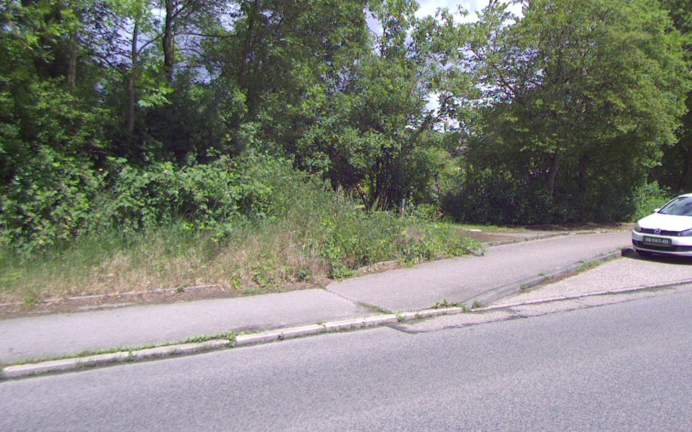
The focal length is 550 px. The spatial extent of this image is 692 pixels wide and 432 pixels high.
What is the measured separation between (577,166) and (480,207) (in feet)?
18.8

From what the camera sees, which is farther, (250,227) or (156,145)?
(156,145)

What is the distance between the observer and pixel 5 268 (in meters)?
7.19

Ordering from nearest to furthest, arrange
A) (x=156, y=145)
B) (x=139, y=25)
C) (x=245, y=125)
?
1. (x=139, y=25)
2. (x=156, y=145)
3. (x=245, y=125)

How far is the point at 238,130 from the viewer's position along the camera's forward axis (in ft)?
36.4

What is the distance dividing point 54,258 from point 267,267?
9.55 feet

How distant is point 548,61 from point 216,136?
1842 centimetres

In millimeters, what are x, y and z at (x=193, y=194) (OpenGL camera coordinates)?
(-2453, 335, -8874)

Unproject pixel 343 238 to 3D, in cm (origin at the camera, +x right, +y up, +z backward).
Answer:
(-4, -37, -964)

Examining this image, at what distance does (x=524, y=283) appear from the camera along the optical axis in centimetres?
873

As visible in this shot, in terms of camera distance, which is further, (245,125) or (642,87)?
(642,87)

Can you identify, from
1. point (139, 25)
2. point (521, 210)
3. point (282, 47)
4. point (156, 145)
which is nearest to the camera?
point (139, 25)

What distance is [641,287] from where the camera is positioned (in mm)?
8531

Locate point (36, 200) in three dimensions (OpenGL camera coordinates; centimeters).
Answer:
(-430, 21, -772)

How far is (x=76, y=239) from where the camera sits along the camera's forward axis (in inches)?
314

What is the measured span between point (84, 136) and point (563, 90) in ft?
70.2

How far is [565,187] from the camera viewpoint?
27.5 meters

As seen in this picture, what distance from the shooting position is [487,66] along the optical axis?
2357 centimetres

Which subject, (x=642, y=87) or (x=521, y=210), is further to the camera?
(x=521, y=210)

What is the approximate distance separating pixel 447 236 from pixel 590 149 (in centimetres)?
1896

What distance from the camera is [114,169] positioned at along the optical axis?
8.80 m

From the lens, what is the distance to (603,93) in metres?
21.8

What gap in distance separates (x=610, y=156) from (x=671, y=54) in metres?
6.48
